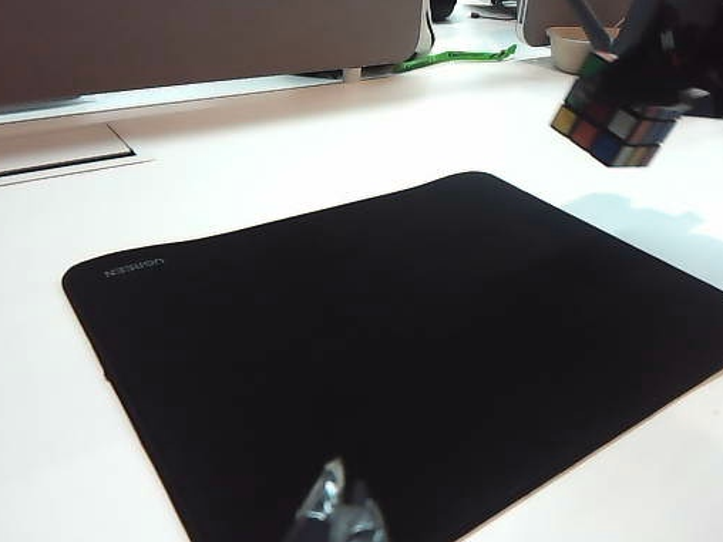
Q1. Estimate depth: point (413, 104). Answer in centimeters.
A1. 77.0 centimeters

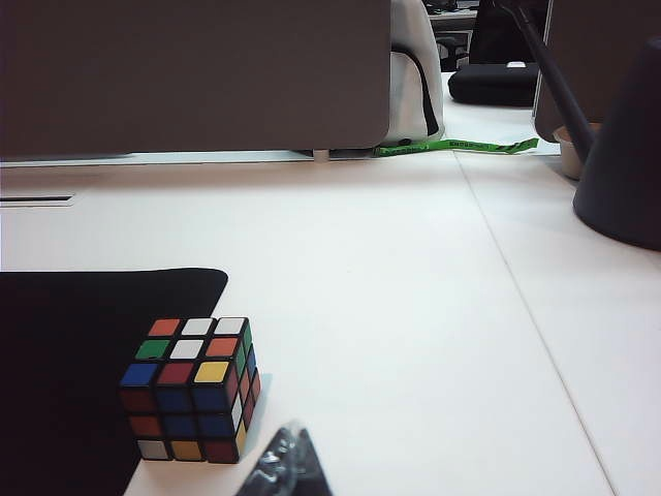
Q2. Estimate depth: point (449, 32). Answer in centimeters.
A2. 340.1 centimeters

